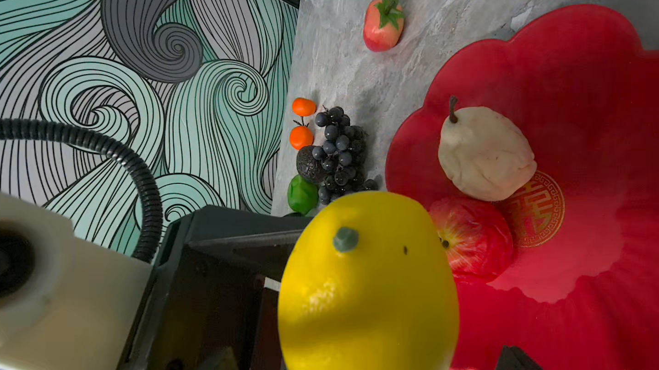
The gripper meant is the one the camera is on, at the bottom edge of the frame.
**Could you work out how far sideways the hand has to go to line up with the fruit bowl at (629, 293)?
a: right by 0.16m
b: left by 0.16m**
a

**Is the fruit bowl beyond where the jaws end up after a 0.1m advance along their pointing direction?
a: No
b: Yes**
a

